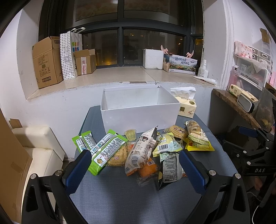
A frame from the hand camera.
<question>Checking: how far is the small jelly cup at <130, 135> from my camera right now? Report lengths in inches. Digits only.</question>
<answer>14.7</answer>
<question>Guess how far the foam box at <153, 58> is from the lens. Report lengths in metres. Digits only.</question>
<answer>0.796</answer>
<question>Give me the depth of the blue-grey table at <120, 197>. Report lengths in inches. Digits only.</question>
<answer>8.5</answer>
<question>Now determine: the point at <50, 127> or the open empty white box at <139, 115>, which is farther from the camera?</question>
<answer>point at <50, 127></answer>
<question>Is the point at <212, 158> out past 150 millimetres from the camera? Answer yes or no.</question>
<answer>yes</answer>
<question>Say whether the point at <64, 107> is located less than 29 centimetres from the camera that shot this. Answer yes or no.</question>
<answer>no</answer>
